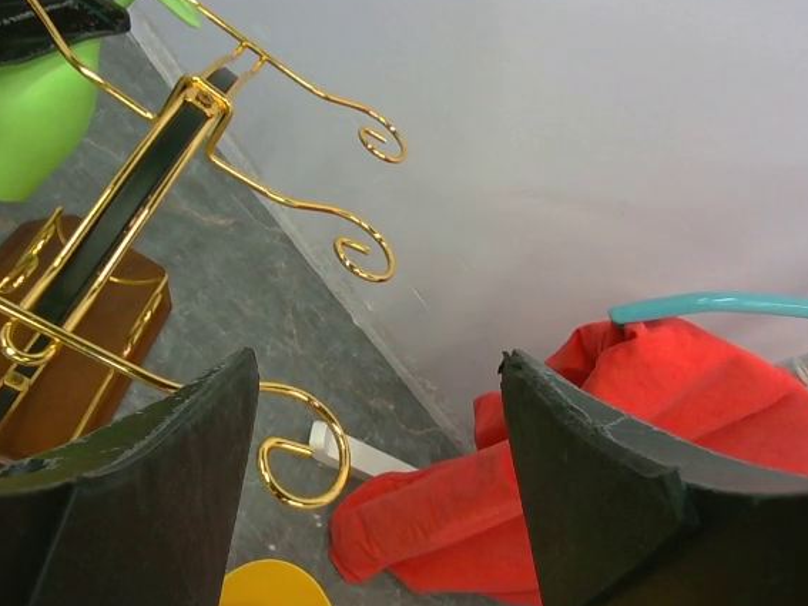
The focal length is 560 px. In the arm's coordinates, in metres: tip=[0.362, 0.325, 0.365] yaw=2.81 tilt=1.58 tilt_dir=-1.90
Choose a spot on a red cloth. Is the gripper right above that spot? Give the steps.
Red cloth: pixel (443, 524)
Spot straight below the gripper: (41, 594)
Error right in the picture ≈ 0.211 m
Error up in the picture ≈ 0.047 m
Picture right, in the arm's axes = (cos(yaw), sin(yaw)) = (cos(2.81), sin(2.81)) = (-0.946, 0.326)
Picture up, in the arm's axes = (-sin(yaw), cos(yaw)) = (-0.326, -0.946)
Move = error right × picture right + error up × picture up = 0.211 × (-0.946, 0.326) + 0.047 × (-0.326, -0.946) = (-0.215, 0.024) m
New position = tip + move = (0.362, 0.325) + (-0.215, 0.024) = (0.147, 0.349) m
Distance to move = √((-0.215)² + 0.024²) = 0.216 m
Lined up (within 0.02 m)? 0.216 ≥ 0.02, so no
